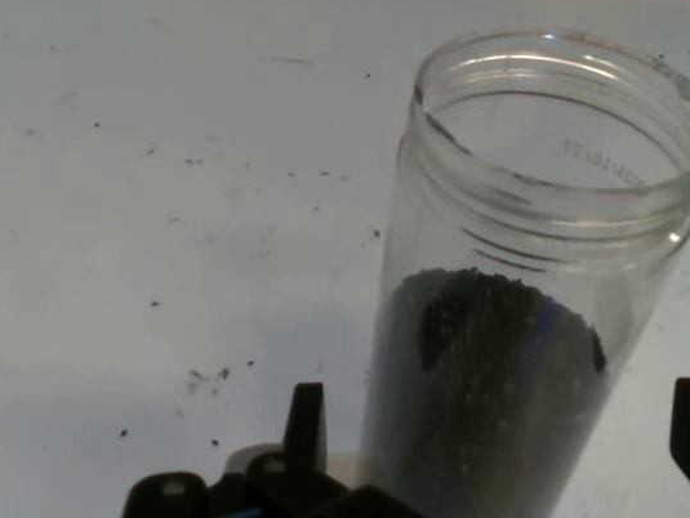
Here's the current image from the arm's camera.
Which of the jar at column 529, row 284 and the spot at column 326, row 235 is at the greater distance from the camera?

The spot at column 326, row 235

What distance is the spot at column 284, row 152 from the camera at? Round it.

Approx. 0.45 m

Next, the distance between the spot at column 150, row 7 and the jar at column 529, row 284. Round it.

Approx. 0.48 m

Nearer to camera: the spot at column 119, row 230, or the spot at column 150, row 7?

The spot at column 119, row 230

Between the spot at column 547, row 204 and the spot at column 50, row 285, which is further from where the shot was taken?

The spot at column 50, row 285

